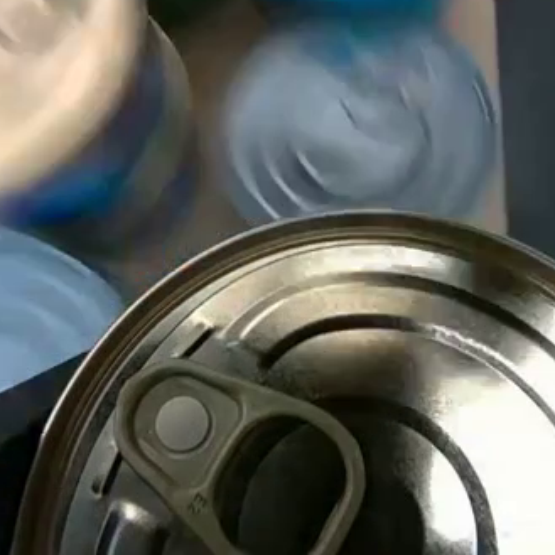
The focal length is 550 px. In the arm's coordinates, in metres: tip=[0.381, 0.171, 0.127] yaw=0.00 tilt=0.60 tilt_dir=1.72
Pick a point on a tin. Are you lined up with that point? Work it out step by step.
Tin: pixel (382, 404)
Where the gripper would land if lowered straight down: (352, 351)
Gap right in the image ≈ 0.005 m
Gap up in the image ≈ -0.010 m
Image right, in the arm's axes = (cos(yaw), sin(yaw)) = (cos(0.00), sin(0.00)) = (1.000, 0.000)
Image up, in the arm's axes = (-sin(yaw), cos(yaw)) = (0.000, 1.000)
Move = gap right × image right + gap up × image up = 0.005 × (1.000, 0.000) + (-0.010) × (0.000, 1.000) = (0.005, -0.010) m
Goal = tip + move = (0.381, 0.171) + (0.005, -0.010) = (0.386, 0.161) m
Length of the move = √(0.005² + (-0.010)²) = 0.011 m
Lined up (within 0.02 m)? 0.011 < 0.02, so yes
